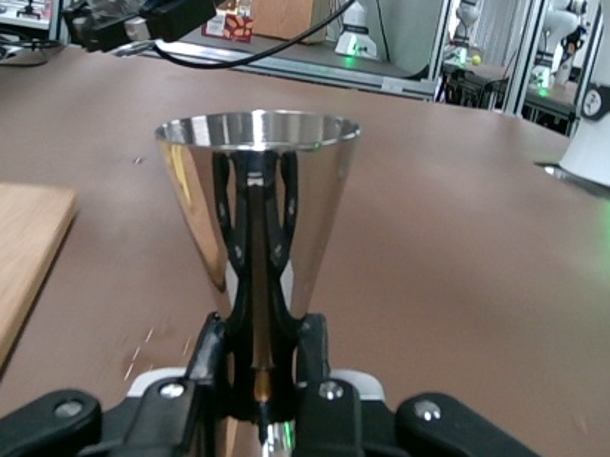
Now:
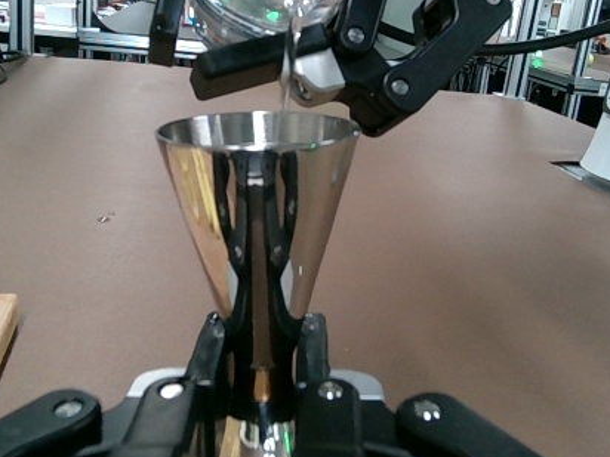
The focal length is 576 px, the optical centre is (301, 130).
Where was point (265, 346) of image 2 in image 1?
moved
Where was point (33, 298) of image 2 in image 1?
[85, 201]
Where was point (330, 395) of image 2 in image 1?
on the gripper
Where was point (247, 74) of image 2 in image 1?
moved
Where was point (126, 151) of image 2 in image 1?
[155, 120]
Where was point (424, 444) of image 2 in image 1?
on the gripper
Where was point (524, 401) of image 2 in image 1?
[469, 298]
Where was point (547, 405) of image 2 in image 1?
[486, 302]
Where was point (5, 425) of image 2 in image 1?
on the gripper
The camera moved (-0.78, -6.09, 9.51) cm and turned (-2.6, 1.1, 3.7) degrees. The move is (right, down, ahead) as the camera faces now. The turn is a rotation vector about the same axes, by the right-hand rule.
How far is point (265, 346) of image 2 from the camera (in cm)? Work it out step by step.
Same point in image 1: it moved, so can't triangulate
Depth ≈ 13.3 cm
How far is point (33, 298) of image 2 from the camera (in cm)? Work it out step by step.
Same point in image 1: (85, 201)
Lens distortion: small
Without the rotation = (85, 201) rotated by (2.6, -1.1, -3.7) degrees = (78, 189)
Disparity in y = 189 − 298 = -109 px
Pixels from centre = 189 − 130 = 59 px
Depth = (focal length × move down − pixels from centre × move ahead) / disparity = (576 × (-6.09) − 59 × 9.51) / (-109) = (-3507.84 − 561.09) / (-109) = -4068.93 / (-109) = 37.3 cm
